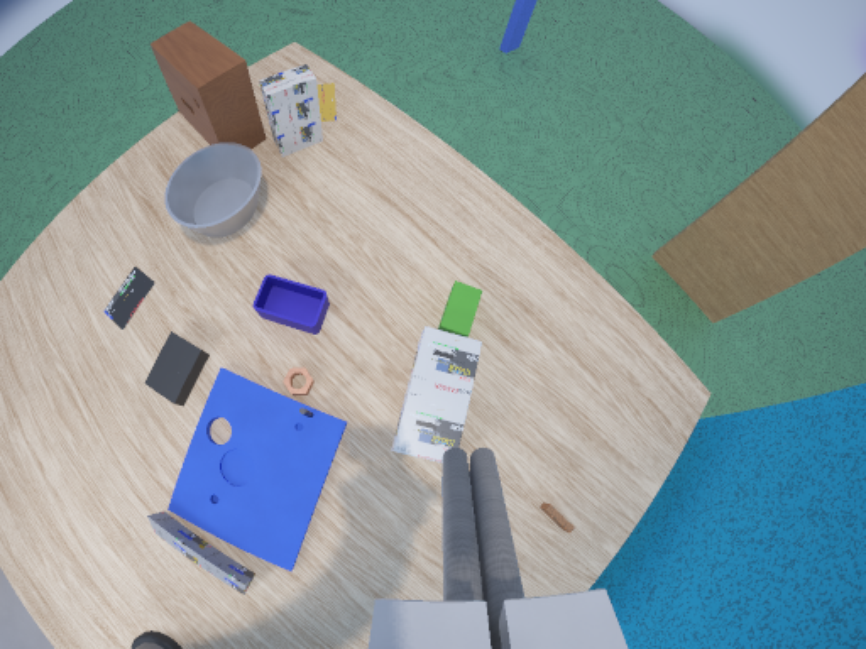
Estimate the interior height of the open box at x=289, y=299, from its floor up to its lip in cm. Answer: 3.1
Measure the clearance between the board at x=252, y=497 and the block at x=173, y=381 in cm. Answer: 2.8
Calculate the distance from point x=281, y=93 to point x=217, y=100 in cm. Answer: 9.3
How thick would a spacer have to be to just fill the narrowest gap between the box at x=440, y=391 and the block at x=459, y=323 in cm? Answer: 1.1
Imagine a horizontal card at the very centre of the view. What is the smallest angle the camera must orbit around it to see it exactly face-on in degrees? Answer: 19
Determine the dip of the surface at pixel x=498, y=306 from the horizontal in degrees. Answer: 0
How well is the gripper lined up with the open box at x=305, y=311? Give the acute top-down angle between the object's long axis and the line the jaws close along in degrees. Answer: 14
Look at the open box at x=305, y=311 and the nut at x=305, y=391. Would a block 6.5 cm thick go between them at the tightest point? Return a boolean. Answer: False
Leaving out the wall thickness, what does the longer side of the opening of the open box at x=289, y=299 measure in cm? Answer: 7.9
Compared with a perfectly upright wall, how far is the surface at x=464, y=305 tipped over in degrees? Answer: 90
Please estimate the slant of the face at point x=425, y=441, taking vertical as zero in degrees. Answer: 90
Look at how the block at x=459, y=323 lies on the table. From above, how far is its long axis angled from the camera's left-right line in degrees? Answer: 72
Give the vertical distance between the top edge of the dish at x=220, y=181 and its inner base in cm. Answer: 6.0
